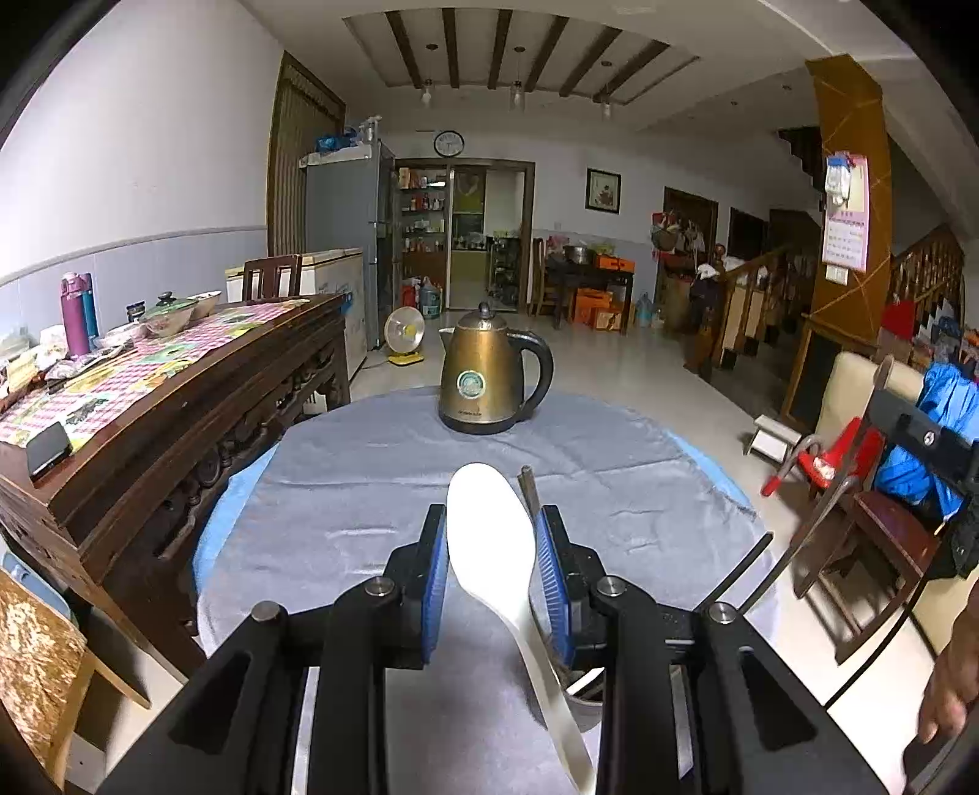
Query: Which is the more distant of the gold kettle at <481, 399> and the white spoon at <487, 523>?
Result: the gold kettle
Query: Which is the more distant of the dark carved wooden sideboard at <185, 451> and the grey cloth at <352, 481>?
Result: the grey cloth
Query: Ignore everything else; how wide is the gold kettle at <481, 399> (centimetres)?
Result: 20.7 cm
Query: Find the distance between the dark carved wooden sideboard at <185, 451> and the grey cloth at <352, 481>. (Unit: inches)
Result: 10.6 in
